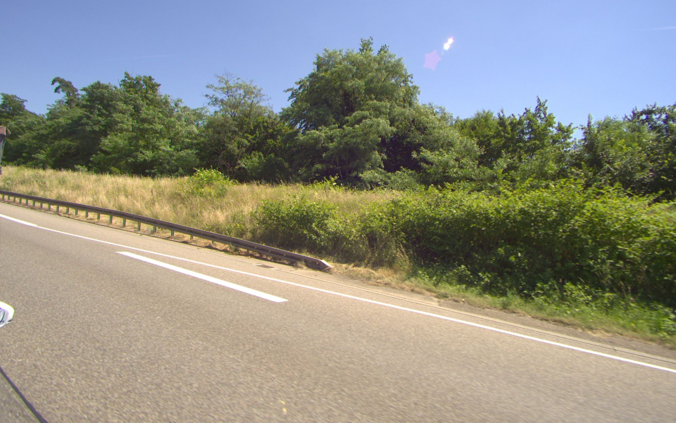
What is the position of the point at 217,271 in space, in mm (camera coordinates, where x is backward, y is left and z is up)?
(-8680, 3063, -1205)

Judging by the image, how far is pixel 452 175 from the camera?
2554cm

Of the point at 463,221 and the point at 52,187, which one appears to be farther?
the point at 52,187

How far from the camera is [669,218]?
10.2 metres

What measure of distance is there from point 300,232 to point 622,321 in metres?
9.44

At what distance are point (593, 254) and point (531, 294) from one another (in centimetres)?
210

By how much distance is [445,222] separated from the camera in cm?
1078

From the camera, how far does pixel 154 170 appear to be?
3652cm

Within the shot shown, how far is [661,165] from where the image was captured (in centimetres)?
1575

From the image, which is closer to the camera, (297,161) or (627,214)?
(627,214)

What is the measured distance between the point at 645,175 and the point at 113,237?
22888 mm

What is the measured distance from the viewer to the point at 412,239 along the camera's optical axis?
39.5ft

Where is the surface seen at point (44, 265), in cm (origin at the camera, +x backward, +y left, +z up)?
(-673, 570, -83)

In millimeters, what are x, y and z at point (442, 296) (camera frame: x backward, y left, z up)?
(-8676, -2566, -1814)

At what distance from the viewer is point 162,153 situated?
36963 millimetres

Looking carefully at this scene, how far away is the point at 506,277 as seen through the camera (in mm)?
9222

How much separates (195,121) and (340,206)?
42.3 meters

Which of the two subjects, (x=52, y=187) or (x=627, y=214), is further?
(x=52, y=187)

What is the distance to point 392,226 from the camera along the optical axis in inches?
449

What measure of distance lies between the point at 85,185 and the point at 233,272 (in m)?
25.5

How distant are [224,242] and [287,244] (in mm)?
2329

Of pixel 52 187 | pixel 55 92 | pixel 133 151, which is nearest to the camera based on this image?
pixel 52 187

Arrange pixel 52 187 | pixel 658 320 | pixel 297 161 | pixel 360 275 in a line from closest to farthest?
pixel 658 320 → pixel 360 275 → pixel 297 161 → pixel 52 187
